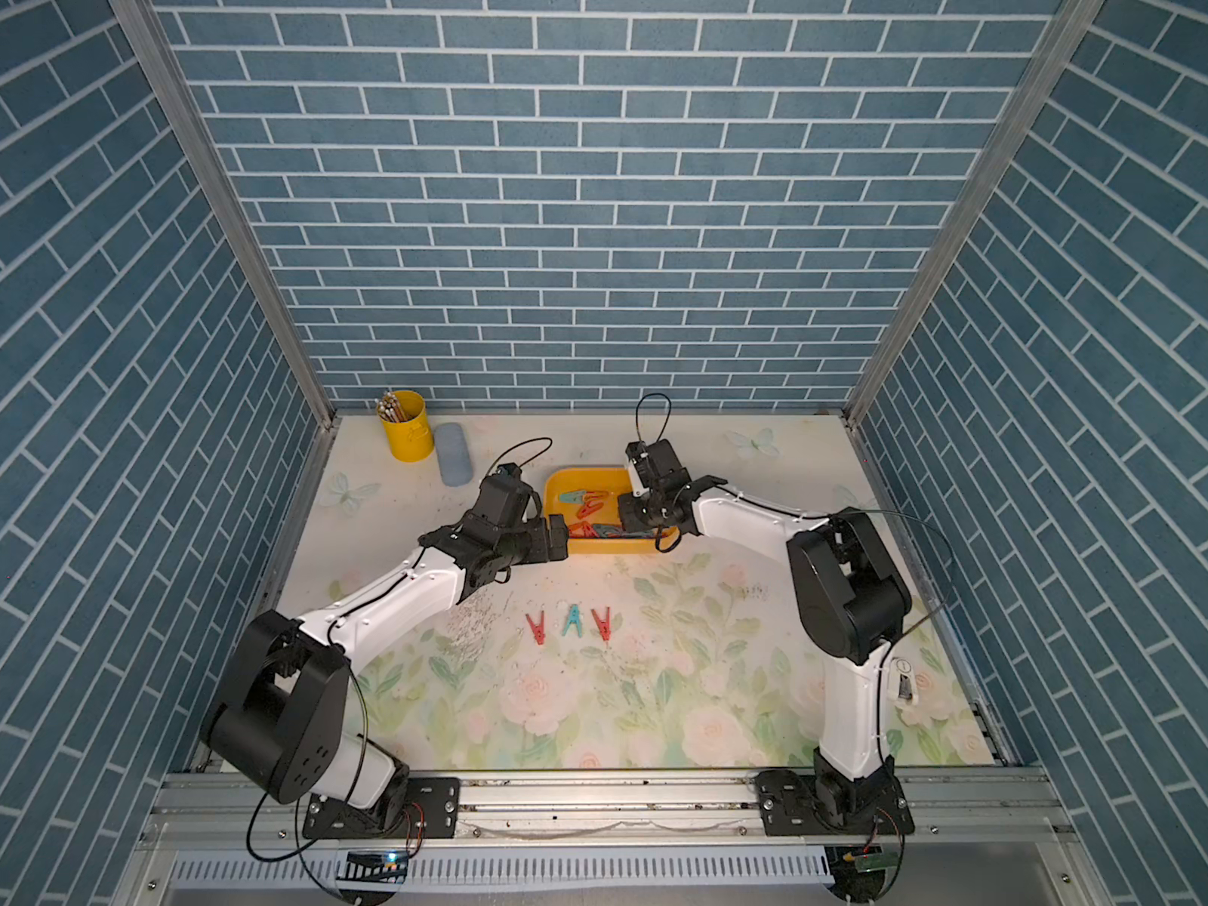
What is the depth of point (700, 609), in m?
0.944
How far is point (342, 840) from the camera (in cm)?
72.5
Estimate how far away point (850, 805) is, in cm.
65.6
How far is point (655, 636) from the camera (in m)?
0.912
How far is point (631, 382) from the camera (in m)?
1.204
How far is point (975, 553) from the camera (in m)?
0.914
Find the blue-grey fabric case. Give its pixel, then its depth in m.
(454, 458), 1.120 m
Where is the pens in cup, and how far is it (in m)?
(388, 408), 1.000 m
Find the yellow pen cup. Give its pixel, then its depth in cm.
(411, 439), 107.7 cm
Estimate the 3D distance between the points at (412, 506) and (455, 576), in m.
0.524
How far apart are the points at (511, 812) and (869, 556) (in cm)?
58.1
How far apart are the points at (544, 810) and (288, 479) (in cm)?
78.2
